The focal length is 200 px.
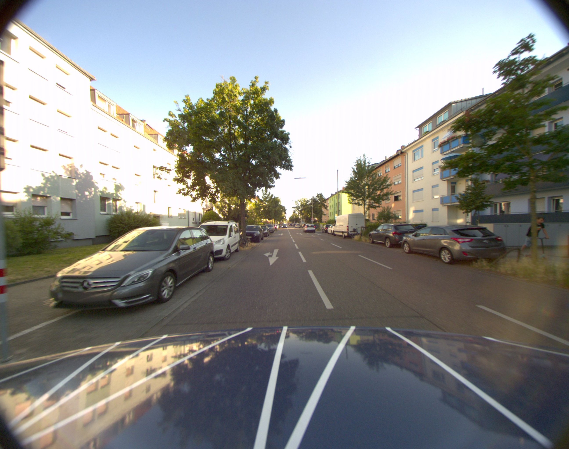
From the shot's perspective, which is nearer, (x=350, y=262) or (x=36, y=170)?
(x=350, y=262)

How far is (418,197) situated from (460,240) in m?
24.3

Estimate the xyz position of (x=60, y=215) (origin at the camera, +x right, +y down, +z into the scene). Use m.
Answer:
(-14.07, -0.71, 12.45)

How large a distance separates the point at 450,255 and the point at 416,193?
2456 cm

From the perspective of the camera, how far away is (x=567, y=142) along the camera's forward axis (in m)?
5.01

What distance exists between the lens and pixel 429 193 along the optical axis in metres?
25.4

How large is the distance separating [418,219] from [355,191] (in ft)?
53.2

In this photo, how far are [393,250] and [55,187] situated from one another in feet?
68.3

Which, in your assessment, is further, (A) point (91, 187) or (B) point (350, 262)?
(A) point (91, 187)

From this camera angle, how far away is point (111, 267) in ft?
12.4

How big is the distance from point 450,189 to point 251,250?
2357 centimetres

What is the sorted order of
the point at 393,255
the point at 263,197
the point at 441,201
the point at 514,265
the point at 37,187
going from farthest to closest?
the point at 263,197 > the point at 441,201 > the point at 37,187 > the point at 393,255 > the point at 514,265

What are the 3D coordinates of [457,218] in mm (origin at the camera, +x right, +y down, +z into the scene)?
(19414, -932, 22559)

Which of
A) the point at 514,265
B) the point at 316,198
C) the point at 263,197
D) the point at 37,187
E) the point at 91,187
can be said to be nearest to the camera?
the point at 514,265

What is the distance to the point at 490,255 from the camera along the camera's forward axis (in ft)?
22.4

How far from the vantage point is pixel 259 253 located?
11502 mm

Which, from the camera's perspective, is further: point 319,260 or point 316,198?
point 316,198

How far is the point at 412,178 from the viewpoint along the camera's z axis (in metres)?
28.7

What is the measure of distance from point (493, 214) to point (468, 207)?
5.30m

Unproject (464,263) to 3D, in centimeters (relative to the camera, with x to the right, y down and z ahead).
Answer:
(695, 145, 777)

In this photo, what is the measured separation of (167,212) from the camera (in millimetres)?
24425

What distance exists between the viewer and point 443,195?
23.1 m

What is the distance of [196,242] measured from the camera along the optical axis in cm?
610
